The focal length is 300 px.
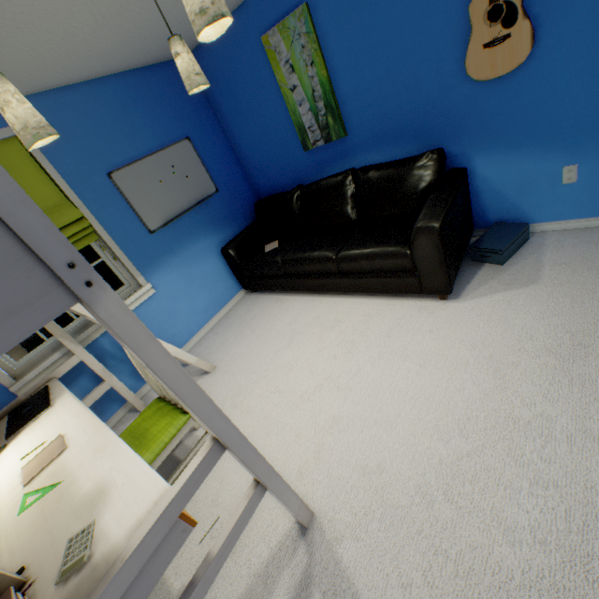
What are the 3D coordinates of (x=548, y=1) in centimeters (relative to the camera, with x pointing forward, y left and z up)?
(174, -145, 173)

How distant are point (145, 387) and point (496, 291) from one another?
10.7ft

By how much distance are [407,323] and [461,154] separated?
147cm

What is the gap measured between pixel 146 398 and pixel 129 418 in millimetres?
224

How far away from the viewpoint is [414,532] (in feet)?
4.28

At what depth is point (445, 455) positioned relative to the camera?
4.89 ft

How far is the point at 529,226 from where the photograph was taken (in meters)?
2.54

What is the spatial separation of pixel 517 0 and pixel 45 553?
3476mm

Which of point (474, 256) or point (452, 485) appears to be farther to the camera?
point (474, 256)

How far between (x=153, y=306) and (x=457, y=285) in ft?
9.29

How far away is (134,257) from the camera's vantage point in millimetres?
2893

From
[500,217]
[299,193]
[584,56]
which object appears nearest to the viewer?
[584,56]

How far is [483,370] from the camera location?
5.77ft

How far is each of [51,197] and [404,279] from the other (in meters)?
2.92

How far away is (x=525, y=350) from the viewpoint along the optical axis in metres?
1.75

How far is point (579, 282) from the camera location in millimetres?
1968

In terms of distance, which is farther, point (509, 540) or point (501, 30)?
point (501, 30)

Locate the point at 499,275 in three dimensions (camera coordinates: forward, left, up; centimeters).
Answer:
(231, -154, 18)

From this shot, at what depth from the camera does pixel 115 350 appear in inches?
110

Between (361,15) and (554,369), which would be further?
(361,15)

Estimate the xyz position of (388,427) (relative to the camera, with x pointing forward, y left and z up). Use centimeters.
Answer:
(172, -51, -73)

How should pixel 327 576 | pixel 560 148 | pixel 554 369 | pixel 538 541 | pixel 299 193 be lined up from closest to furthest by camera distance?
pixel 538 541, pixel 327 576, pixel 554 369, pixel 560 148, pixel 299 193

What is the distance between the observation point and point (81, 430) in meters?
1.57
